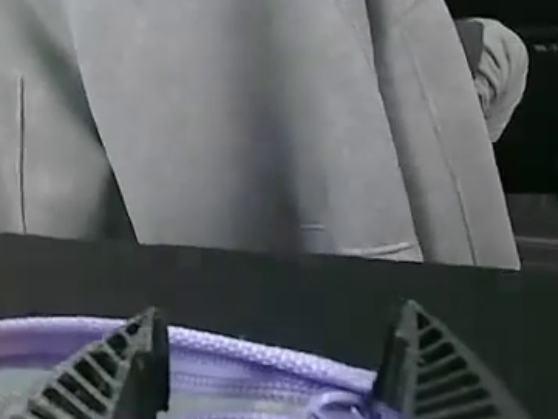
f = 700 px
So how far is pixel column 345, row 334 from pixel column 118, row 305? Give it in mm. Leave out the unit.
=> 140
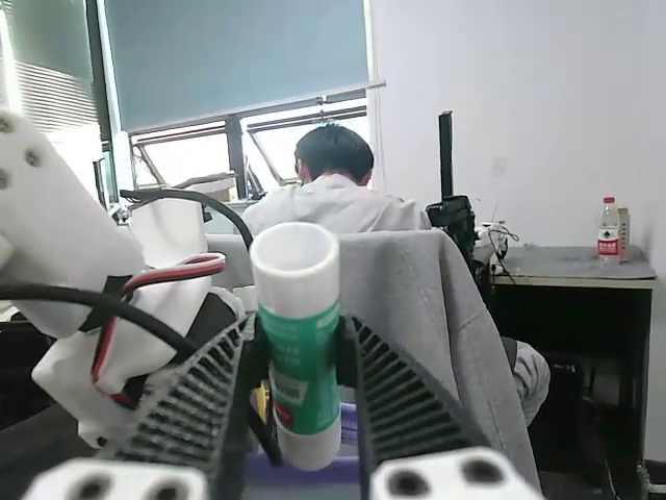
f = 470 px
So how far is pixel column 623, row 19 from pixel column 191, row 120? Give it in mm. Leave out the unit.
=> 1874
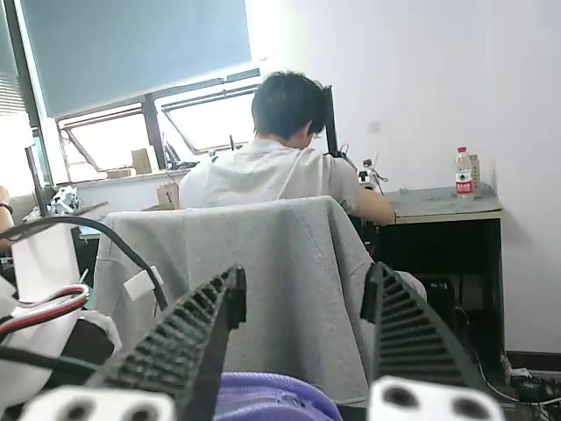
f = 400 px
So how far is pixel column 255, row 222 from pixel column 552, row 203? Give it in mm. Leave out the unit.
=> 1286
